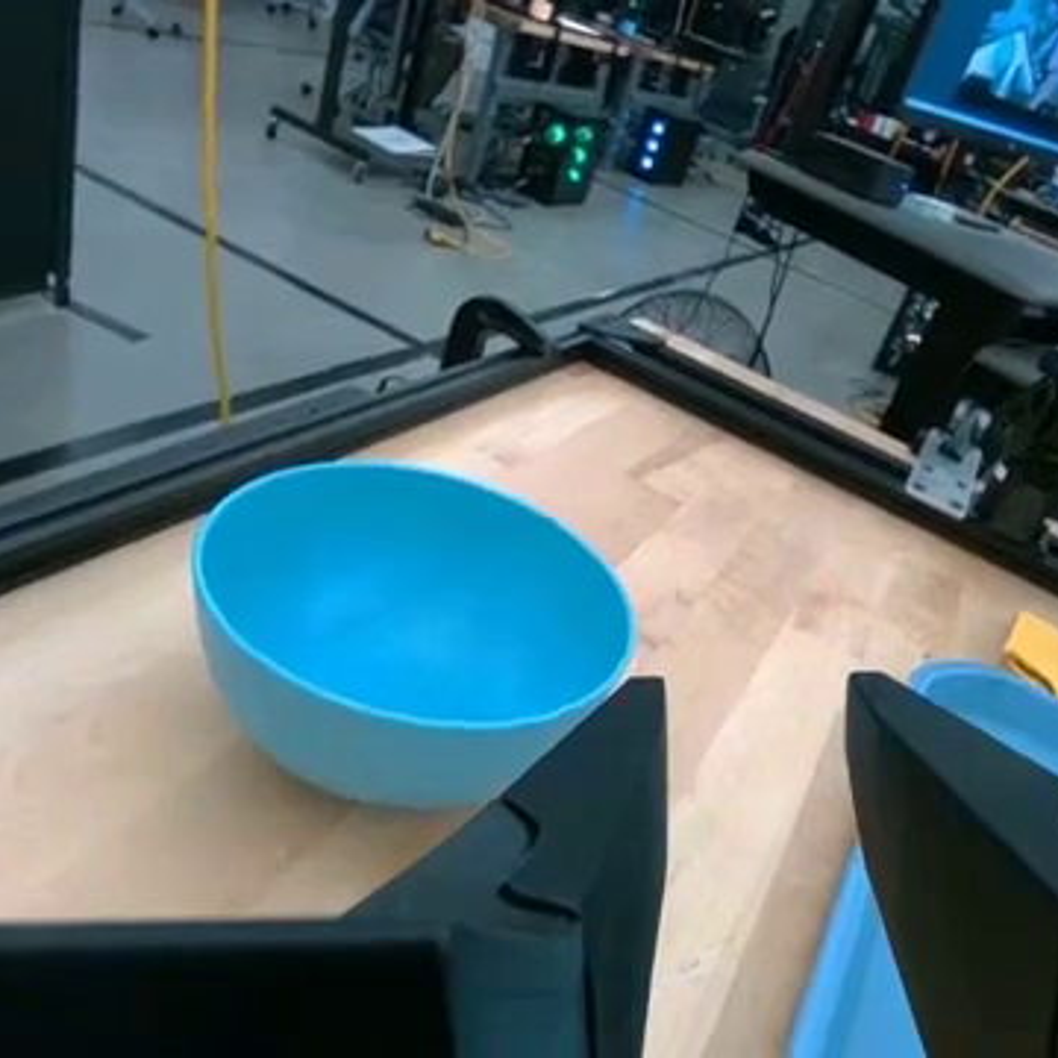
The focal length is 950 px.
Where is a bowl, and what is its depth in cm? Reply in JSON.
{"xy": [412, 615], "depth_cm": 39.2}
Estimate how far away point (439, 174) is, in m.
4.366
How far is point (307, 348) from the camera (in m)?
2.655
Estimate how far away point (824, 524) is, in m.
0.678
